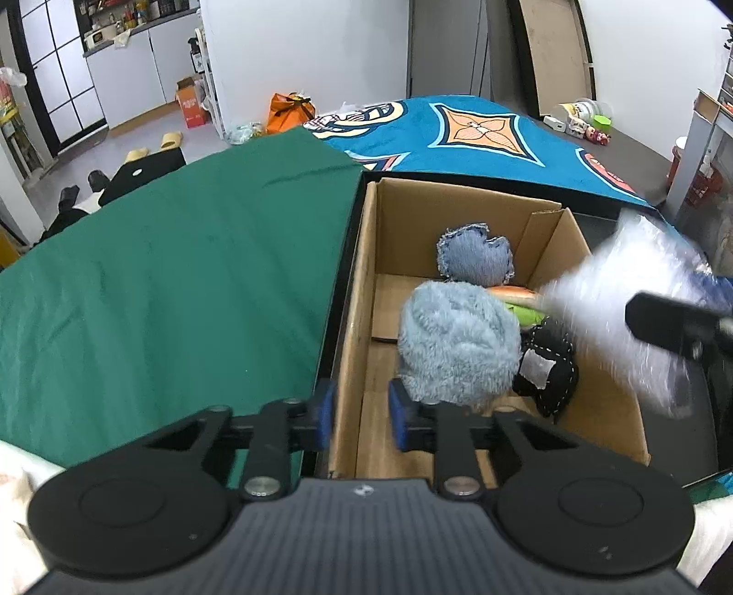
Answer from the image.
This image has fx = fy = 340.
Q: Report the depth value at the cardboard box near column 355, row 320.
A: around 6 inches
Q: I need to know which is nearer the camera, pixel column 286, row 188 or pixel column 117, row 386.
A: pixel column 117, row 386
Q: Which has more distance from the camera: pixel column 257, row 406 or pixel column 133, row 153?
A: pixel column 133, row 153
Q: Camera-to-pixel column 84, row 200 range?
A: around 50 inches
